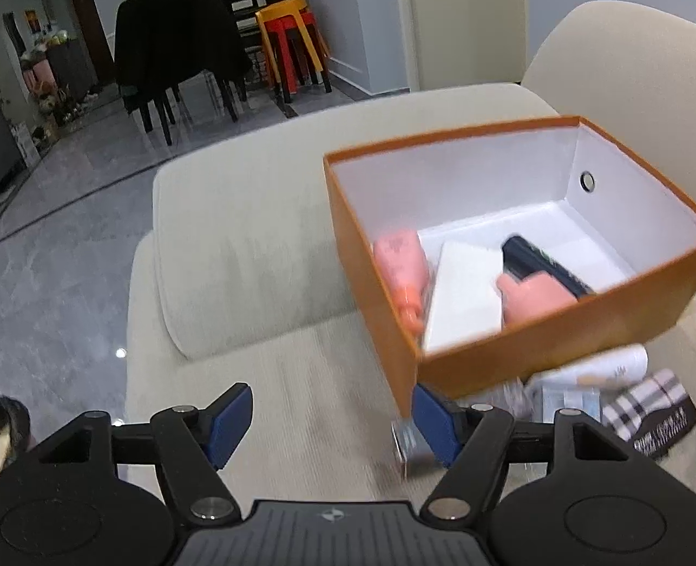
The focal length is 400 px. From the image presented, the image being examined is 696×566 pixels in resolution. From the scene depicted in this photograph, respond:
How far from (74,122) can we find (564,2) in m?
4.817

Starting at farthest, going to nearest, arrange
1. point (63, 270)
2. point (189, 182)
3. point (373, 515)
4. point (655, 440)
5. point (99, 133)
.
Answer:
point (99, 133), point (63, 270), point (189, 182), point (655, 440), point (373, 515)

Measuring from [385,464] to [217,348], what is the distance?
22.0 cm

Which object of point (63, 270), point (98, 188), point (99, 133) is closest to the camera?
point (63, 270)

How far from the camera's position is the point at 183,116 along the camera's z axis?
2.417 m

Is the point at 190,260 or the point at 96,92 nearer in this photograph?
the point at 190,260

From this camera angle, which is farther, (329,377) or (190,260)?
(190,260)

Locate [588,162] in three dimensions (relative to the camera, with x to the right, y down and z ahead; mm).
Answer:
(265, -134, 376)

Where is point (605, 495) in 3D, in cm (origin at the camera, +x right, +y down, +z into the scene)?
(4.7, 3.8, 5.5)

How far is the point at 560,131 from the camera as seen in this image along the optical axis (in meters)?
0.367

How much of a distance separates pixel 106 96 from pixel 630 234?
566.8 cm

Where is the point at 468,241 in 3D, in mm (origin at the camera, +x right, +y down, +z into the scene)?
(125, -44, 407)

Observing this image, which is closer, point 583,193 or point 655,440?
point 655,440

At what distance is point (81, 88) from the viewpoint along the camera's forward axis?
414.9 centimetres

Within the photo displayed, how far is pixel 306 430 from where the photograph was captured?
0.986 feet

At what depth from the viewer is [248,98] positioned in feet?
7.963

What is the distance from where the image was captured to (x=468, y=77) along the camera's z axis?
185.7 cm

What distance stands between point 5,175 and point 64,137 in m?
0.893

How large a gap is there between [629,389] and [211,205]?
18.19 inches

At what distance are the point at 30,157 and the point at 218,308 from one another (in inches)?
147.41

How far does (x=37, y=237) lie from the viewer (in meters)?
1.558

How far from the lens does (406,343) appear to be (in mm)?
204

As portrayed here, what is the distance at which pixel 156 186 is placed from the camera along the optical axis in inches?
19.57
